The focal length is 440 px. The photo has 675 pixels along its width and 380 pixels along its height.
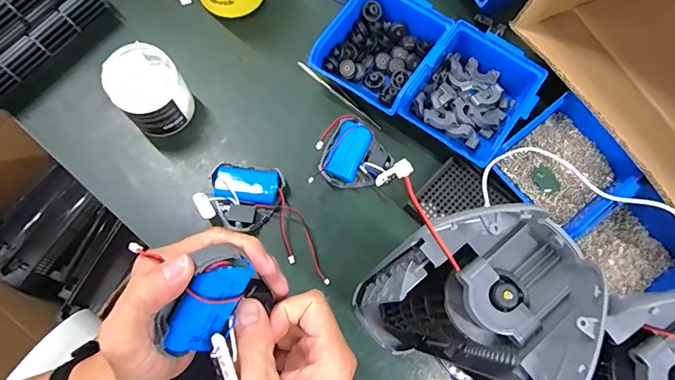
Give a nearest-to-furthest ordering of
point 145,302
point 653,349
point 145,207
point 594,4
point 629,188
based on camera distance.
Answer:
point 653,349
point 145,302
point 629,188
point 145,207
point 594,4

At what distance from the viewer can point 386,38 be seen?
0.54 meters

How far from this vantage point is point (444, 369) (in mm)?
449

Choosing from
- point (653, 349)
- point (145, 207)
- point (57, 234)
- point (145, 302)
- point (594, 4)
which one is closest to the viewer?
point (653, 349)

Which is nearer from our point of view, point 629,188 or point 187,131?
point 629,188

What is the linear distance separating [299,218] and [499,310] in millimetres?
316

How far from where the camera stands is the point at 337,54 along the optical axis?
51.4 cm

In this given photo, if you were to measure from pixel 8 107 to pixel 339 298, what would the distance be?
1.471ft

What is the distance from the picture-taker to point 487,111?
523 millimetres

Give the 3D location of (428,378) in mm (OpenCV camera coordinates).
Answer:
(94, 194, 449)

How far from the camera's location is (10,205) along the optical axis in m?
1.05

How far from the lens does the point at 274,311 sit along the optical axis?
0.30 metres

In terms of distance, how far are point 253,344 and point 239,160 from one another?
11.04 inches

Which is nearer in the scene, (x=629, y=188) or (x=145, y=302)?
(x=145, y=302)

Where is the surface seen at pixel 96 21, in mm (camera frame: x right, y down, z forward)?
(-302, -211, 548)

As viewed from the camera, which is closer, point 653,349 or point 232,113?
point 653,349

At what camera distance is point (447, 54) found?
53.1 centimetres

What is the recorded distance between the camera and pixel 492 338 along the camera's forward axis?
0.20 meters

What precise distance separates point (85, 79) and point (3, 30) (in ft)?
0.30

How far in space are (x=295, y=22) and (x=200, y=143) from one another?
7.95 inches

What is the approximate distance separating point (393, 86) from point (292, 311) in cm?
32.4

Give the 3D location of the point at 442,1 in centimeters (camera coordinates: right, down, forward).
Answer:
(14.2, -25.5, 58.9)

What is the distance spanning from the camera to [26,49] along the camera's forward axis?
51.2 centimetres
